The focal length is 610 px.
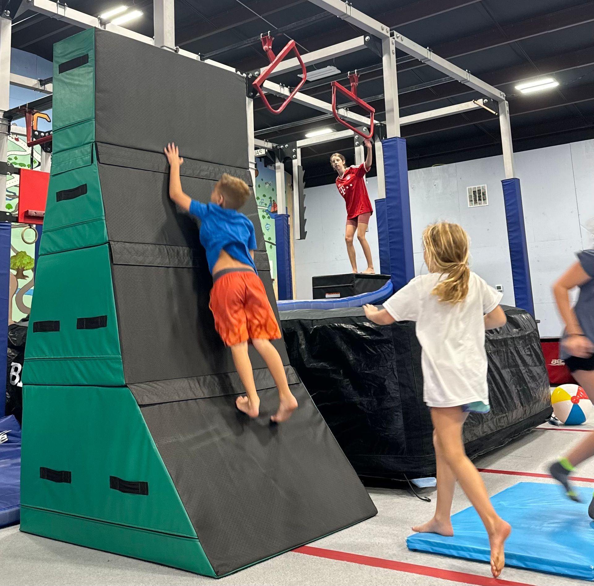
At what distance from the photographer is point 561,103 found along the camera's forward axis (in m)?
10.5

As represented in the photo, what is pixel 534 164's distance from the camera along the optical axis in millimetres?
11438

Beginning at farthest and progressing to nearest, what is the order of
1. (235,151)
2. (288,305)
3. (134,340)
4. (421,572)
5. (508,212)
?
(508,212) → (288,305) → (235,151) → (134,340) → (421,572)

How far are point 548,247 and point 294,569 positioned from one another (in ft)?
33.6

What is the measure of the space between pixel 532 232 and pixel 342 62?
191 inches

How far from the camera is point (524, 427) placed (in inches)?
176

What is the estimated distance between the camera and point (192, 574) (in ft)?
7.04

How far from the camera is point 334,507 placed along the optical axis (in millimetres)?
2658

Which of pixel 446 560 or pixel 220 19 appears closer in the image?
pixel 446 560

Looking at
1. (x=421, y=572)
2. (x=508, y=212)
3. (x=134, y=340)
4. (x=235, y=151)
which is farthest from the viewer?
(x=508, y=212)

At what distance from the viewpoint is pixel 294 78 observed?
32.1 feet

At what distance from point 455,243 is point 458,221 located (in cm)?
1037

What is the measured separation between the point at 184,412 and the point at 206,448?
6.9 inches

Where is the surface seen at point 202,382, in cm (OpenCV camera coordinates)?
(-41, 39, 267)

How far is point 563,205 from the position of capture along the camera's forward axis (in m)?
11.1

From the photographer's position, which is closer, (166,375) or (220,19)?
(166,375)

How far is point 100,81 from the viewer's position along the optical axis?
8.95 ft

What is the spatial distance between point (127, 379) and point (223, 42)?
23.0 ft

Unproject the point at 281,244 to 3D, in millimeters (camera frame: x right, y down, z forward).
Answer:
(-219, -686, 8586)

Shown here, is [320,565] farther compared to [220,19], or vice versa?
[220,19]

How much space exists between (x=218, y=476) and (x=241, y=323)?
0.66 meters

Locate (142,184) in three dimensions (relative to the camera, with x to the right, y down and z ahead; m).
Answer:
(-0.70, -0.49, 2.77)

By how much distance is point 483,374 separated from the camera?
2252 mm
